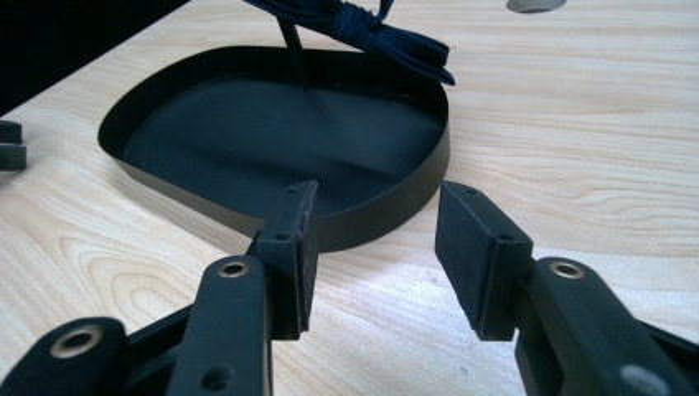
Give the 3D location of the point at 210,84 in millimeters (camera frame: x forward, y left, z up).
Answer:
(360, 140, 114)

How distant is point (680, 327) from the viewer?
133mm

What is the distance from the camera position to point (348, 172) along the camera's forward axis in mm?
228

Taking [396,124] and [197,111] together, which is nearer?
[396,124]

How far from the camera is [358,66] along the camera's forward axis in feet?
0.90

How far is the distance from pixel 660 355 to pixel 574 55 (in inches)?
10.71

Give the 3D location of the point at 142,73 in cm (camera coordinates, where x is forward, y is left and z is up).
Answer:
(43.6, 25.2, 15.2)

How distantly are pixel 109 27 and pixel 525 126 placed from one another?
776 mm

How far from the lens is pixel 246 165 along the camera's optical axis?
0.26m

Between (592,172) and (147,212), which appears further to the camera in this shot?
(147,212)

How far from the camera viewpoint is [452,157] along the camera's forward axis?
218 mm

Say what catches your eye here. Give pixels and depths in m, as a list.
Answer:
- strap [371, 27]: 0.179 m

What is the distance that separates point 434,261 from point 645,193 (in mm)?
107

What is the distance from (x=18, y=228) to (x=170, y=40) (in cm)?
32.7

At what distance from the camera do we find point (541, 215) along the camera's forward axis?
178mm

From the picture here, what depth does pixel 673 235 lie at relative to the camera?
0.512 ft

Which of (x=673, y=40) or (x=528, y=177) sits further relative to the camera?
(x=673, y=40)

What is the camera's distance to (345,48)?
1.135 ft
